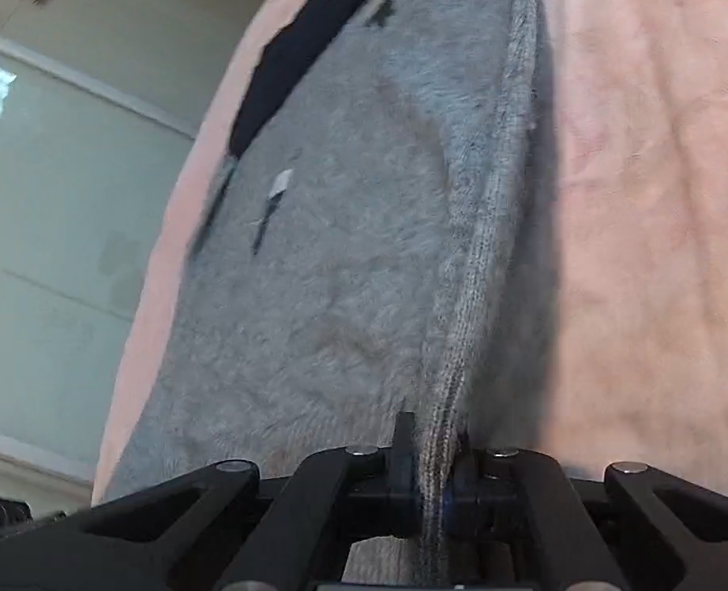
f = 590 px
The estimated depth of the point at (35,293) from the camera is 0.972 m.
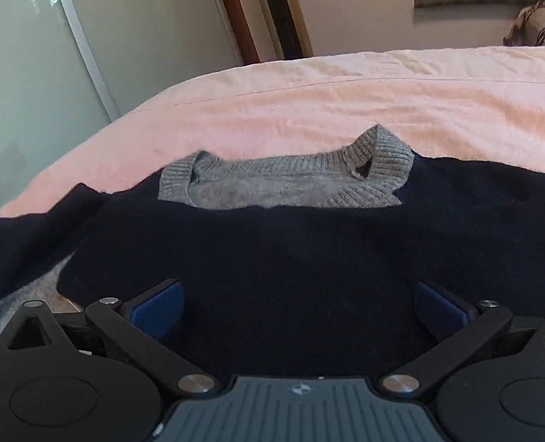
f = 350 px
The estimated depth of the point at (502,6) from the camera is 0.819 m.
